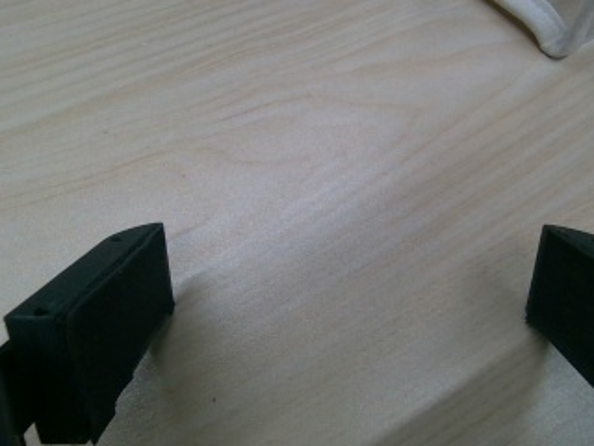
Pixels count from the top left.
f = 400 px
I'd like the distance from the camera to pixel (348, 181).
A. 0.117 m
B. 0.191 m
A
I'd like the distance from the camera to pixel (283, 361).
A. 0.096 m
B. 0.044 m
A
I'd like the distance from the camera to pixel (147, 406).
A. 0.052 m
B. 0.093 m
B
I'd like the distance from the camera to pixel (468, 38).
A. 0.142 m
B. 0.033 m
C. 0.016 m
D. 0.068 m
A
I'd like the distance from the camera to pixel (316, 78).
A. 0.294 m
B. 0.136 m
B
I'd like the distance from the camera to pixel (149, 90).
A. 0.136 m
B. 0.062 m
A
